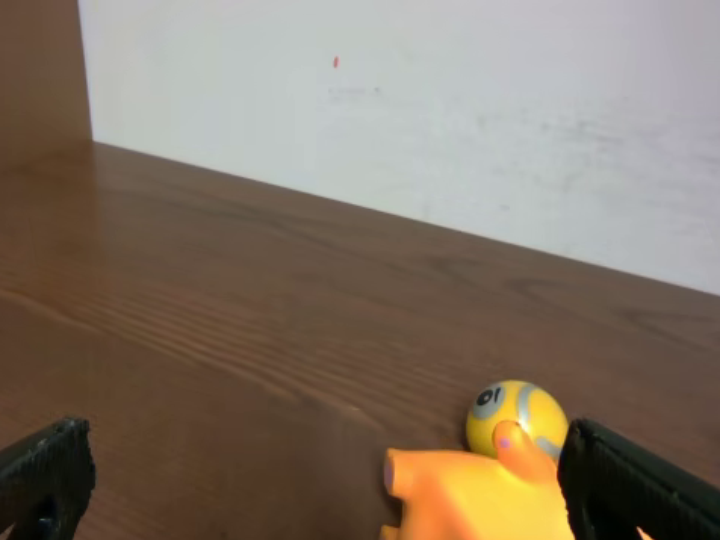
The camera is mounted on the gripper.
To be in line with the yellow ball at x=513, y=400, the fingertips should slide 11.2 cm to the right.
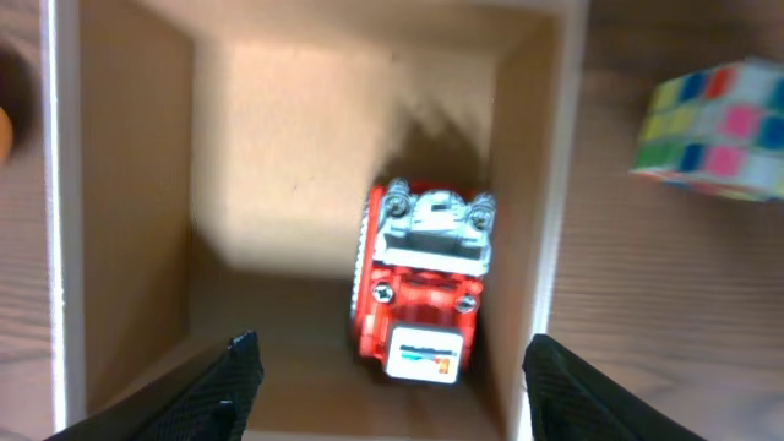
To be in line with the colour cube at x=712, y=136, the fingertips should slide 15.6 cm to the right.
